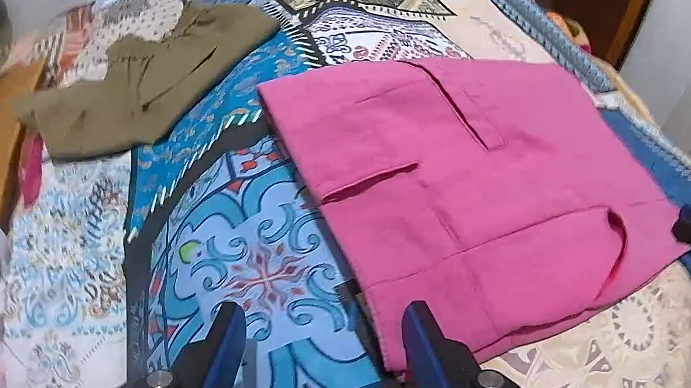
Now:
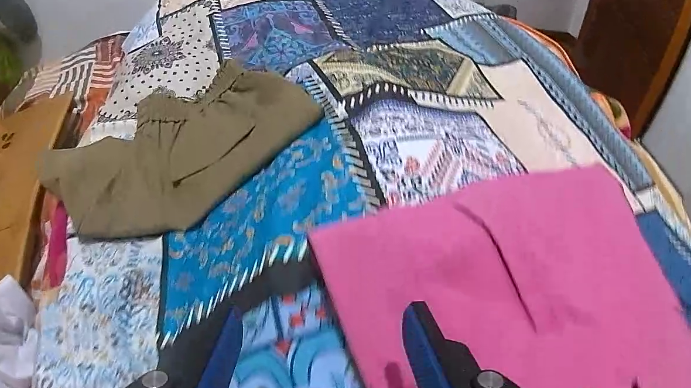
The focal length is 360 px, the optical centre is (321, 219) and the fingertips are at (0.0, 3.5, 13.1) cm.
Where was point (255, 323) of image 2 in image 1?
[209, 177]
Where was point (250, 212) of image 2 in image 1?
[210, 105]
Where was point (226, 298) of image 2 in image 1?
[186, 172]
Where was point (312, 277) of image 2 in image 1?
[265, 132]
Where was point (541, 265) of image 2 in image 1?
[490, 106]
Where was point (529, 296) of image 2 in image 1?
[479, 126]
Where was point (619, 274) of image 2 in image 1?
[580, 138]
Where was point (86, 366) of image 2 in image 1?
[55, 268]
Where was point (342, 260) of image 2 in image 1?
[291, 102]
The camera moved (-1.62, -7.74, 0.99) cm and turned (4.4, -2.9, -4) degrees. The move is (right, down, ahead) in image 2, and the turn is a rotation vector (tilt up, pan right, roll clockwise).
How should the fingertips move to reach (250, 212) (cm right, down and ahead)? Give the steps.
In image 1: (210, 105)
Lens distortion: too large to triangulate
Estimated depth ≈ 30.0 cm
Right of the camera = (x - centre x) * depth / focal length = (250 - 321) * 30.0 / 360 = -5.9 cm
Down from the camera = (y - centre y) * depth / focal length = (212 - 219) * 30.0 / 360 = -0.6 cm
Offset = (right, down, depth) - fingertips = (-5.9, -0.6, 30.0) - (0.0, 3.5, 13.1) = (-5.9, -4.1, 16.9) cm
Between the fingers? no
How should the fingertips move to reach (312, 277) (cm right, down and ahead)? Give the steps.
In image 1: (265, 132)
Lens distortion: small
With the camera's turn undone = (265, 132) rotated by (-4.4, 2.9, 4) degrees = (289, 158)
Disparity in y = 158 - 277 = -119 px
Pixels from centre = 158 - 219 = -61 px
Depth = (focal length * move down - pixels from centre * move ahead) / disparity = (360 * (-7.74) - (-61) * 0.99) / (-119) = (-2786.4 - (-60.39)) / (-119) = -2726.01 / (-119) = 22.9 cm
Right of the camera = (x - centre x) * depth / focal length = (312 - 321) * 22.9 / 360 = -0.6 cm
Down from the camera = (y - centre y) * depth / focal length = (277 - 219) * 22.9 / 360 = 3.7 cm
Offset = (right, down, depth) - fingertips = (-0.6, 3.7, 22.9) - (0.0, 3.5, 13.1) = (-0.6, 0.2, 9.8) cm
Between the fingers? no
